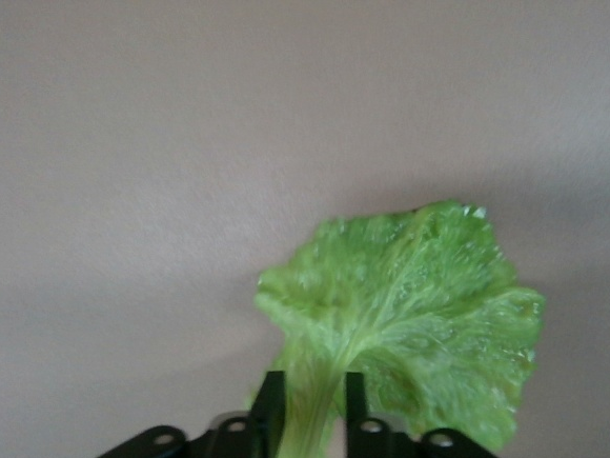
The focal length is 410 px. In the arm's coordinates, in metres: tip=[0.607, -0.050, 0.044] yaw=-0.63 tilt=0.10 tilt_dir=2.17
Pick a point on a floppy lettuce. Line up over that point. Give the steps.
Floppy lettuce: pixel (406, 299)
Where the gripper would land: (313, 411)
Error right in the image: about 0.039 m
Error up in the image: about 0.043 m
Image right, in the arm's axes = (cos(yaw), sin(yaw)) = (cos(-0.63), sin(-0.63)) = (0.808, -0.589)
Image up, in the arm's axes = (-sin(yaw), cos(yaw)) = (0.589, 0.808)
Move = error right * image right + error up * image up = 0.039 * (0.808, -0.589) + 0.043 * (0.589, 0.808) = (0.057, 0.012) m
Goal = tip + move = (0.607, -0.050) + (0.057, 0.012) = (0.664, -0.038) m
Distance to move = sqrt(0.057^2 + 0.012^2) = 0.058 m
Lined up before moving (within 0.02 m)? 0.058 >= 0.02, so no
